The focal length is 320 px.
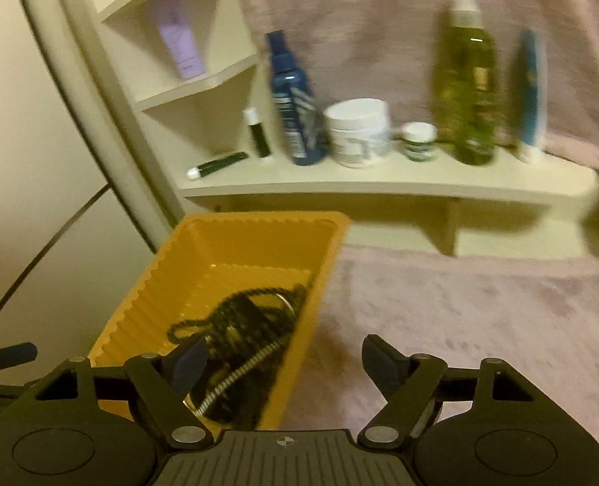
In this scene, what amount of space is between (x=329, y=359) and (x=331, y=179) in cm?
15.9

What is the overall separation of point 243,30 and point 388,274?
12.36 inches

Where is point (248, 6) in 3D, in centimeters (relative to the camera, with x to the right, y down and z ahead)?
(-5.1, -26.3, 28.9)

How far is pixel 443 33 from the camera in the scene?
0.785 ft

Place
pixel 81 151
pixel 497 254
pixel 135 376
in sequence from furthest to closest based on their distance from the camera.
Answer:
pixel 81 151 → pixel 497 254 → pixel 135 376

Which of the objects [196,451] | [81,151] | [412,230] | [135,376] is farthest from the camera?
[81,151]

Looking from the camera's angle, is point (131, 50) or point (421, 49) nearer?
point (421, 49)

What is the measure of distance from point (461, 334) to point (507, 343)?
0.041 metres

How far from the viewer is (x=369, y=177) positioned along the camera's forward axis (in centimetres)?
28.5

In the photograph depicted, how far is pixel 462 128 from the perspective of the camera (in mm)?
264

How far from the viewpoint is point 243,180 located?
34.5 centimetres

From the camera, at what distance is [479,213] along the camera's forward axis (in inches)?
13.57

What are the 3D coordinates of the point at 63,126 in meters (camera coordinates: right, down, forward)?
(-0.376, -0.196, 0.402)

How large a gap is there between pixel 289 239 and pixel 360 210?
11.9 centimetres

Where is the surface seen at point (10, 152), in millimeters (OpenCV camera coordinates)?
(-422, -142, 327)

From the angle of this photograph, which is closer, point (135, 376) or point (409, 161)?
point (135, 376)

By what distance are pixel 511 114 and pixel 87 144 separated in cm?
61.2

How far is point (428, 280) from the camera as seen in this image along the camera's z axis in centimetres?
28.2

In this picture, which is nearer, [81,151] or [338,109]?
[338,109]

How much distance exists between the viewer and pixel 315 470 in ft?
0.148

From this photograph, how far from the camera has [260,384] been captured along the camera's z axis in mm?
217

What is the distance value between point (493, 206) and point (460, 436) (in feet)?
1.210

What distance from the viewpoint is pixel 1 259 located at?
1.087ft
